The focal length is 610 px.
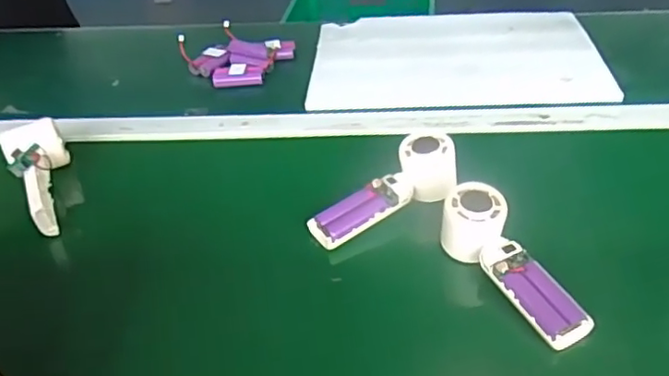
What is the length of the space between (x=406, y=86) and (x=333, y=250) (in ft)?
1.02

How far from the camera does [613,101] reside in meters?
0.74

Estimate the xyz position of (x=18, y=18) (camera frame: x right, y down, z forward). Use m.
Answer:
(-0.601, -0.326, 1.227)

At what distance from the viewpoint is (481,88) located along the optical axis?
0.79 metres

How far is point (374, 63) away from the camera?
859 mm

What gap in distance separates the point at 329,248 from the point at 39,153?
328 millimetres

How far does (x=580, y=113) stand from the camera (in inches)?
28.59

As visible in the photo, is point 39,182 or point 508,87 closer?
point 39,182

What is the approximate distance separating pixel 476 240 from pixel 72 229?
0.45 meters

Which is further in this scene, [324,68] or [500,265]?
[324,68]

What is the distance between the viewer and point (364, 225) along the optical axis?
0.59 m

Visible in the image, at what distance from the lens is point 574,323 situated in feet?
1.55

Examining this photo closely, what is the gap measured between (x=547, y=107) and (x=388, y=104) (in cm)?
20.1

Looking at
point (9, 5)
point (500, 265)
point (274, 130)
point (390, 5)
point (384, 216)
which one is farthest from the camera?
point (390, 5)

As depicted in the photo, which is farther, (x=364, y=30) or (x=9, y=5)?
(x=9, y=5)

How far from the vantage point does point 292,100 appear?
2.609 ft

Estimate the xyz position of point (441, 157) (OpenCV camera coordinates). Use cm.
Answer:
(10.8, -3.1, 60.7)

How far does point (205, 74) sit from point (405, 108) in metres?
0.29

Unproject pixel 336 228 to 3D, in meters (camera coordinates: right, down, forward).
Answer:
(0.003, 0.039, 0.591)

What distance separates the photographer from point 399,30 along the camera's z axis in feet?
3.09

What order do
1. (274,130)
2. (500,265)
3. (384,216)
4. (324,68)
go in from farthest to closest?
(324,68) → (274,130) → (384,216) → (500,265)

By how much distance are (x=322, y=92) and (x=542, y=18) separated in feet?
1.26

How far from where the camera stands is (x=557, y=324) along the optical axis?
47.5 centimetres
